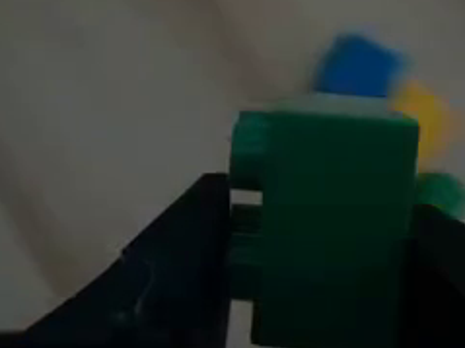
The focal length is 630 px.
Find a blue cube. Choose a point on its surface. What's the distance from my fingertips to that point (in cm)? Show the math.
Where the fingertips would meet: pixel (299, 198), depth ~ 10.9 cm
Blue cube: pixel (362, 67), depth ~ 29.8 cm
Forward = object depth - fingertip depth = 29.8 - 10.9 = 18.9 cm
Right of the fingertips ~ 4.8 cm
Down from the fingertips ~ -3.0 cm
Distance = sqrt(forward**2 + right**2 + down**2) = sqrt(18.9**2 + 4.8**2 + (-3.0)**2) = 19.7 cm
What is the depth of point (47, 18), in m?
0.316
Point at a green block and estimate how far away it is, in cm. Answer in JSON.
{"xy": [329, 152], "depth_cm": 8.6}
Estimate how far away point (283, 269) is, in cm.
8.8
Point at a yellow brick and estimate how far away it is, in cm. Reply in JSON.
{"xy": [415, 94], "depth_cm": 30.7}
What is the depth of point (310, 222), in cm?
8.7
